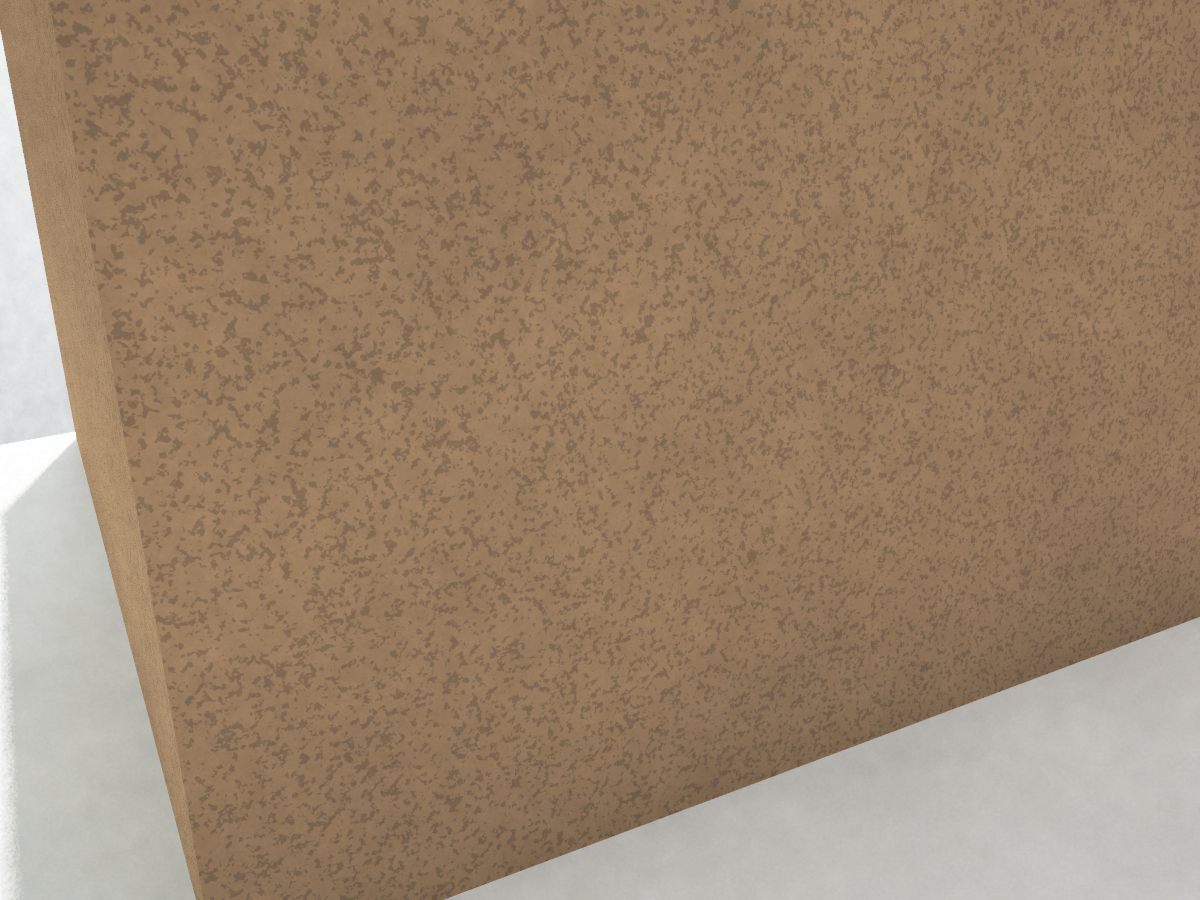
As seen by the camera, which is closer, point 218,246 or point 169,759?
point 218,246

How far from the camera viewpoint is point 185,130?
16.3cm

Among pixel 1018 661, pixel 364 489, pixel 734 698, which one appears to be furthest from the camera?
pixel 1018 661

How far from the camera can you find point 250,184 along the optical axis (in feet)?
0.554

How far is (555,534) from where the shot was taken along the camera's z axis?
0.213 metres

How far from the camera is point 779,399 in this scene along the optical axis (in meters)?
0.231

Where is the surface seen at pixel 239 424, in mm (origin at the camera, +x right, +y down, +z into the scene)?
(-59, -4, 178)

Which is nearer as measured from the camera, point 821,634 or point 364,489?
point 364,489

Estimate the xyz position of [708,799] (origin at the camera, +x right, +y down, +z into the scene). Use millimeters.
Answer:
(25, 82, 253)

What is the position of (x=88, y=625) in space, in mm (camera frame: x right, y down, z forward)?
(-163, 56, 346)

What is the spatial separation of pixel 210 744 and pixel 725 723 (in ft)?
0.375

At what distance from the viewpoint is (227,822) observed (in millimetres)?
196

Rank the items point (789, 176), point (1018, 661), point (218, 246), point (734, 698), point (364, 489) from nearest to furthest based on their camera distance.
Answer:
point (218, 246), point (364, 489), point (789, 176), point (734, 698), point (1018, 661)

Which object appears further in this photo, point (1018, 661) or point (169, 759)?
point (1018, 661)

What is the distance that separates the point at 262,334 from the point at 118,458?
0.146ft

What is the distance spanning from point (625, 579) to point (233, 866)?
3.61 inches

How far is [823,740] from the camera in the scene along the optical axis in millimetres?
267

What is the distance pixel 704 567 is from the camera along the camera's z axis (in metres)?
0.234

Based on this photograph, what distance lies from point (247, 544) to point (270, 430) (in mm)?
20

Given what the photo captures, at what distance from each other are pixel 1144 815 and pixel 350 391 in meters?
0.199

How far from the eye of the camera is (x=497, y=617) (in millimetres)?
212

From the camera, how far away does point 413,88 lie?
17.7 cm

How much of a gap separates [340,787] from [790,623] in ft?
0.349
